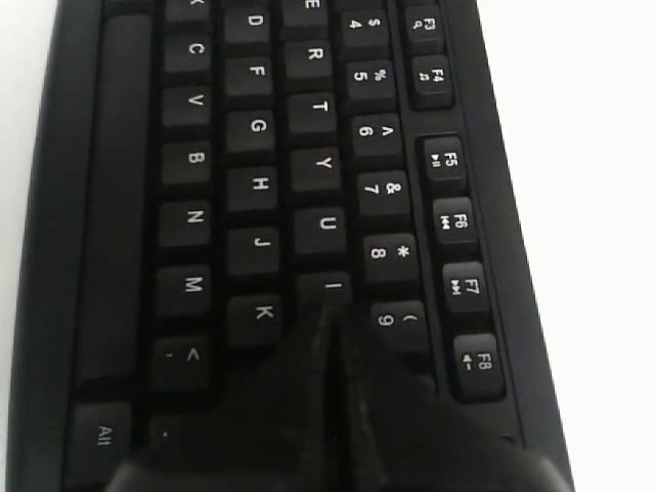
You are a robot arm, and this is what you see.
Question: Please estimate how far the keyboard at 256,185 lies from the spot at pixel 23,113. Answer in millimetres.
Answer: 91

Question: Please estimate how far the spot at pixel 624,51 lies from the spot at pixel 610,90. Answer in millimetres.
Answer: 18

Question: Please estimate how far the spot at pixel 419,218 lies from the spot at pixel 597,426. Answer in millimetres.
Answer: 77

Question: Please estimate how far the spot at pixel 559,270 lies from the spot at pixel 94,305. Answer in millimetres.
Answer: 136

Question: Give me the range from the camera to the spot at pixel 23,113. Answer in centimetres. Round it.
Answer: 17

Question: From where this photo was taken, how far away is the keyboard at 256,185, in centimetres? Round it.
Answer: 15

